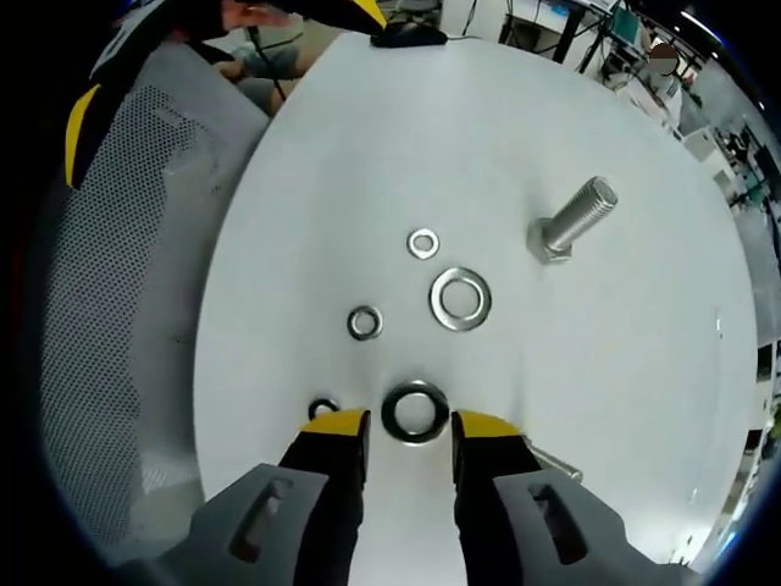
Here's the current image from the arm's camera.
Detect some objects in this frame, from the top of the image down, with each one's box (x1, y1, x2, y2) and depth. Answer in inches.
- silver hex bolt: [527, 177, 617, 265], 5.2 in
- silver metal washer: [406, 228, 439, 260], 5.8 in
- silver metal washer: [430, 267, 492, 331], 5.4 in
- silver metal washer: [348, 305, 383, 341], 5.4 in
- black rubber ring: [381, 381, 450, 444], 5.0 in

